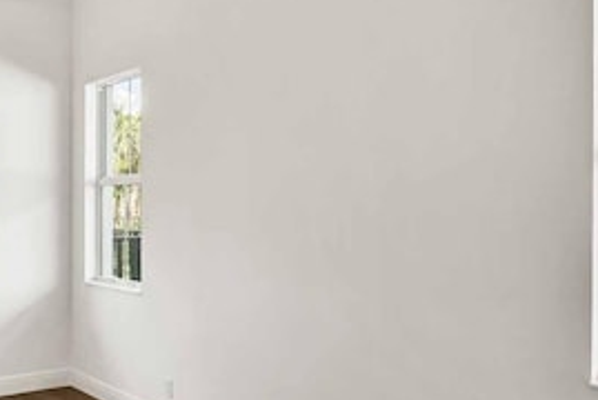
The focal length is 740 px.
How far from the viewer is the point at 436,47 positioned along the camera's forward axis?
2814 millimetres

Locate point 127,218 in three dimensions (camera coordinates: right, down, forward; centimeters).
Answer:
(-113, 12, 480)

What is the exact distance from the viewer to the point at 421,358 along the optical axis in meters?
2.87

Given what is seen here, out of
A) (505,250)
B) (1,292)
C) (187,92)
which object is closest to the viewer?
(505,250)

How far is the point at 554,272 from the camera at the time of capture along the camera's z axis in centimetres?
249

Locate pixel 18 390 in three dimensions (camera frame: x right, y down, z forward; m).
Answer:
(-1.92, 1.30, 4.92)

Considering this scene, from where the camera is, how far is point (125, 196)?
15.8 feet

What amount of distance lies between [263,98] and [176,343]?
59.5 inches

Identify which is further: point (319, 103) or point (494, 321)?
point (319, 103)

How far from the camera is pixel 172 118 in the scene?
4166mm

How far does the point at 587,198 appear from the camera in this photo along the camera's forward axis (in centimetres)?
241

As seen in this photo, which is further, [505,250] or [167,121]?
[167,121]

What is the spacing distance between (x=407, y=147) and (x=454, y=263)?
0.48 meters

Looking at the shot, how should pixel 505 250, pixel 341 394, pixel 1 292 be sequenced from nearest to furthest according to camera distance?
pixel 505 250, pixel 341 394, pixel 1 292

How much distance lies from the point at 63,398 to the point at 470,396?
3.09 m

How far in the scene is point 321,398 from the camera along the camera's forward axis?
128 inches

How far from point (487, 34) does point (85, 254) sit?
336 cm

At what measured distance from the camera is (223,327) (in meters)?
3.81

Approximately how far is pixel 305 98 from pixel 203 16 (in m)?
0.95

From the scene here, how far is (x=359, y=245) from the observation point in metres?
3.10

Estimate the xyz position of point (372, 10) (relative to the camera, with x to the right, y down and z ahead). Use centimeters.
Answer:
(29, -77, 304)

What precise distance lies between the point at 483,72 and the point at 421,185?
1.56 feet

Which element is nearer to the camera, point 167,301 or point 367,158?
point 367,158
